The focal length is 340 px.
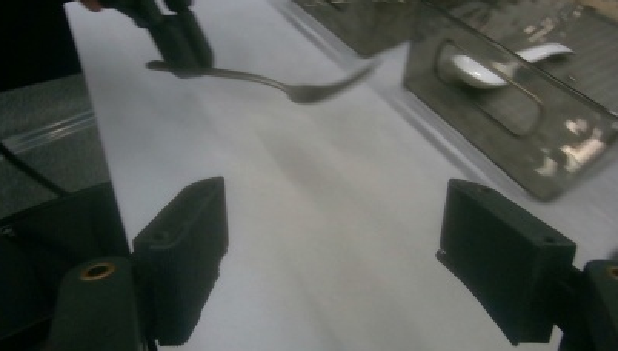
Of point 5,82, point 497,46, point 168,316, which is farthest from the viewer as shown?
point 5,82

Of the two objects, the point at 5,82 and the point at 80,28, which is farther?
the point at 5,82

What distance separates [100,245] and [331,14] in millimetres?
300

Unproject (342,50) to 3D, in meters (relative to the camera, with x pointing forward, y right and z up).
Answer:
(0.331, 0.033, 0.124)

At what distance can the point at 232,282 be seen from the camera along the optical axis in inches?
7.61

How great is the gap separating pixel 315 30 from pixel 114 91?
0.678 ft

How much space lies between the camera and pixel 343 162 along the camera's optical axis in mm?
246

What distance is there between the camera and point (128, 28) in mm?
361

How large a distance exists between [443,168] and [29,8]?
4.395 ft

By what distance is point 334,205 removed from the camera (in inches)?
8.81

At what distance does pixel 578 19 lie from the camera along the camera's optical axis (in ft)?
1.15

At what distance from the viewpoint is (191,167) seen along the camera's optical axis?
24.6cm

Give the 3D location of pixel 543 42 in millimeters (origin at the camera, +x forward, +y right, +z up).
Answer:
(327, 228, 130)

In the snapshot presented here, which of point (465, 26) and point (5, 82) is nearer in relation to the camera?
point (465, 26)

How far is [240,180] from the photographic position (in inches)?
9.35

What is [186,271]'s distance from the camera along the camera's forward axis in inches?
2.75

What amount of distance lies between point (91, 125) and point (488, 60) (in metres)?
1.31

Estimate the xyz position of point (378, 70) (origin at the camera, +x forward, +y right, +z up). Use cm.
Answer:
(31.0, 6.5, 9.8)

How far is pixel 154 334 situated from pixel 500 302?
7.7cm

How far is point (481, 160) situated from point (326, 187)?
0.12m

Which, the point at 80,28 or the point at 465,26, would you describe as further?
the point at 80,28

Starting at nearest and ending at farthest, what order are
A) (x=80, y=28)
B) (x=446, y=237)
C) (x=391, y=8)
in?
(x=446, y=237), (x=391, y=8), (x=80, y=28)

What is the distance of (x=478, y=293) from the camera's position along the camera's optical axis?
3.33 inches
